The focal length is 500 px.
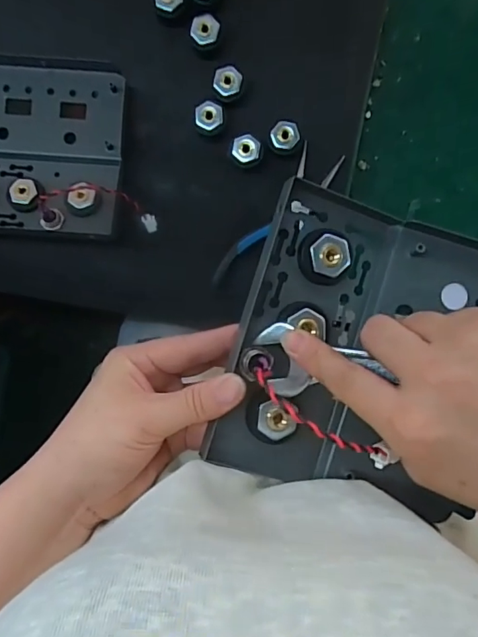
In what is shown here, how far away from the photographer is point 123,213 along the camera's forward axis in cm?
42.5

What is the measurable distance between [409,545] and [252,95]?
380mm

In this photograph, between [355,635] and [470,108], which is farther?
[470,108]

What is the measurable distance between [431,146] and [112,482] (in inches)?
15.41

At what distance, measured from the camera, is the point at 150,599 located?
5.97 inches

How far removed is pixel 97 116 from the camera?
42.8cm

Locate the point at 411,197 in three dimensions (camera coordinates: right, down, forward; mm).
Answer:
(156, -110, 455)

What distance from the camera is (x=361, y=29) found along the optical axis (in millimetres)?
434

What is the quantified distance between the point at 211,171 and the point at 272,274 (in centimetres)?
20.9

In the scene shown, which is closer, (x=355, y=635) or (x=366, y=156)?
(x=355, y=635)

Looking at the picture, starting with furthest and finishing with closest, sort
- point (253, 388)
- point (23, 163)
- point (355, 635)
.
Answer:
point (23, 163) > point (253, 388) > point (355, 635)

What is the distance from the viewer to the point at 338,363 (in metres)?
0.235

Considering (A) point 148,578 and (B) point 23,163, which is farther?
(B) point 23,163

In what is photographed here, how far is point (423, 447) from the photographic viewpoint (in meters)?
0.195

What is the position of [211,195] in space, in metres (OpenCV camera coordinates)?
(-0.025, -0.112, 0.452)

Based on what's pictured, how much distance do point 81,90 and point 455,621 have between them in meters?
0.450

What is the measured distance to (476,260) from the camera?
11.23 inches

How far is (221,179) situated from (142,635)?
37.5 cm

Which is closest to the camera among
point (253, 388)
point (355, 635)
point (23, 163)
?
point (355, 635)

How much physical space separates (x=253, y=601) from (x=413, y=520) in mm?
85

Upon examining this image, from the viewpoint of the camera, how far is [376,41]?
437mm

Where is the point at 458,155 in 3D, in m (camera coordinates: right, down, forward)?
(0.197, -0.147, 0.453)

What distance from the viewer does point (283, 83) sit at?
43.7 centimetres
